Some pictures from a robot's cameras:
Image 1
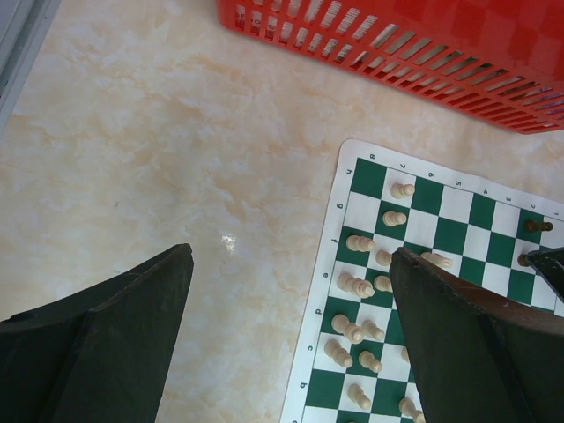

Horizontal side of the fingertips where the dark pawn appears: right
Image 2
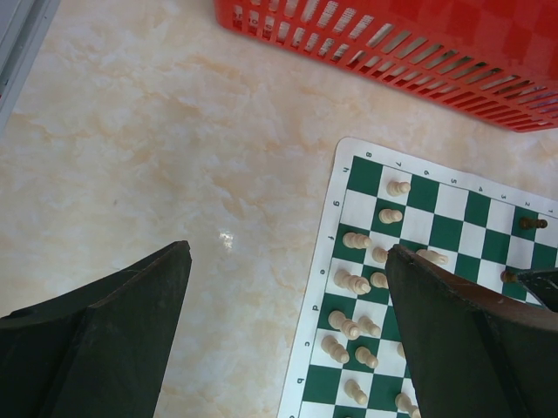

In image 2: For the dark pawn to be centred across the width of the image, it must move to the left.
